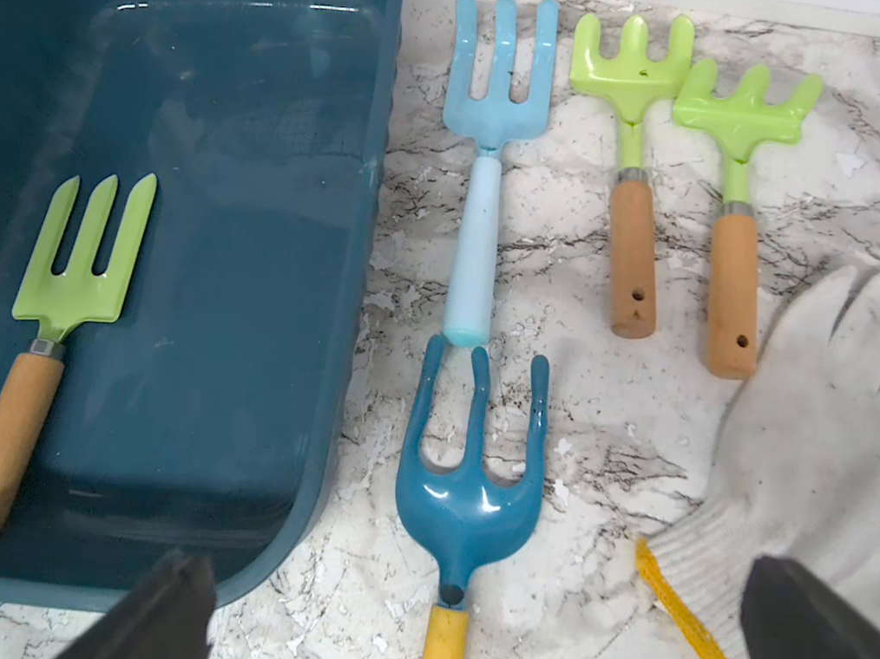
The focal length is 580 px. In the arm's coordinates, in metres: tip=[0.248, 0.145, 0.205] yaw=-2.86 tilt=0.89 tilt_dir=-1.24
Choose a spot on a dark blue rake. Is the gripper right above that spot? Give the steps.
Dark blue rake: at (466, 499)
Where the gripper would land: (486, 568)
Gap right in the picture: about -0.010 m
Gap up in the picture: about 0.027 m
Picture right, in the arm's axes = (cos(yaw), sin(yaw)) = (cos(-2.86), sin(-2.86)) = (-0.961, -0.278)
Picture up, in the arm's axes = (-sin(yaw), cos(yaw)) = (0.278, -0.961)
Move = gap right * picture right + gap up * picture up = -0.010 * (-0.961, -0.278) + 0.027 * (0.278, -0.961) = (0.017, -0.023) m
Goal = tip + move = (0.248, 0.145) + (0.017, -0.023) = (0.265, 0.122) m
Distance to move = sqrt(0.017^2 + (-0.023)^2) = 0.029 m
Lined up (within 0.02 m)? 0.029 >= 0.02, so no
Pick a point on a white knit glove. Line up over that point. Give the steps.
White knit glove: at (859, 436)
Where the gripper would land: (486, 568)
Gap right in the picture: about 0.176 m
Gap up in the picture: about 0.054 m
Picture right, in the arm's axes = (cos(yaw), sin(yaw)) = (cos(-2.86), sin(-2.86)) = (-0.961, -0.278)
Picture up, in the arm's axes = (-sin(yaw), cos(yaw)) = (0.278, -0.961)
Move = gap right * picture right + gap up * picture up = 0.176 * (-0.961, -0.278) + 0.054 * (0.278, -0.961) = (-0.154, -0.101) m
Goal = tip + move = (0.248, 0.145) + (-0.154, -0.101) = (0.094, 0.044) m
Distance to move = sqrt((-0.154)^2 + (-0.101)^2) = 0.184 m
Lined up to begin with (within 0.02 m)? 0.184 >= 0.02, so no
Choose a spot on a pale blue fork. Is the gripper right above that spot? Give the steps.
Pale blue fork: at (495, 156)
Where the gripper would land: (486, 568)
Gap right in the picture: about 0.007 m
Gap up in the picture: about 0.199 m
Picture right, in the arm's axes = (cos(yaw), sin(yaw)) = (cos(-2.86), sin(-2.86)) = (-0.961, -0.278)
Picture up, in the arm's axes = (-sin(yaw), cos(yaw)) = (0.278, -0.961)
Move = gap right * picture right + gap up * picture up = 0.007 * (-0.961, -0.278) + 0.199 * (0.278, -0.961) = (0.049, -0.193) m
Goal = tip + move = (0.248, 0.145) + (0.049, -0.193) = (0.297, -0.048) m
Distance to move = sqrt(0.049^2 + (-0.193)^2) = 0.199 m
Lined up (within 0.02 m)? 0.199 >= 0.02, so no
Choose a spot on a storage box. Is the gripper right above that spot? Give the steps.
Storage box: at (209, 156)
Where the gripper would land: (486, 568)
Gap right in the picture: about -0.170 m
Gap up in the picture: about 0.211 m
Picture right, in the arm's axes = (cos(yaw), sin(yaw)) = (cos(-2.86), sin(-2.86)) = (-0.961, -0.278)
Picture up, in the arm's axes = (-sin(yaw), cos(yaw)) = (0.278, -0.961)
Move = gap right * picture right + gap up * picture up = -0.170 * (-0.961, -0.278) + 0.211 * (0.278, -0.961) = (0.222, -0.156) m
Goal = tip + move = (0.248, 0.145) + (0.222, -0.156) = (0.470, -0.011) m
Distance to move = sqrt(0.222^2 + (-0.156)^2) = 0.271 m
Lined up (within 0.02 m)? 0.271 >= 0.02, so no
